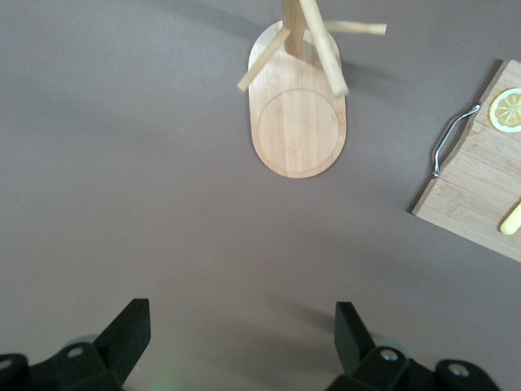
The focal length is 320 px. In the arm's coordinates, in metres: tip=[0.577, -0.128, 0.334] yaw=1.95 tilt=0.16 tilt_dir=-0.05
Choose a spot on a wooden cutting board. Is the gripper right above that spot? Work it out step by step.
Wooden cutting board: pixel (475, 193)
Spot straight below the gripper: (270, 188)
Offset right in the picture ≈ 0.300 m
Offset up in the picture ≈ -0.006 m
Picture right, in the arm's axes = (cos(yaw), sin(yaw)) = (cos(1.95), sin(1.95)) = (-0.370, 0.929)
Picture up, in the arm's axes = (-sin(yaw), cos(yaw)) = (-0.929, -0.370)
Move = offset right · picture right + offset up · picture up = 0.300 · (-0.370, 0.929) + (-0.006) · (-0.929, -0.370) = (-0.105, 0.281) m
Goal = tip + move = (0.577, -0.128) + (-0.105, 0.281) = (0.472, 0.153) m
Length of the move = √((-0.105)² + 0.281²) = 0.300 m
Lined up (within 0.02 m)? 0.300 ≥ 0.02, so no
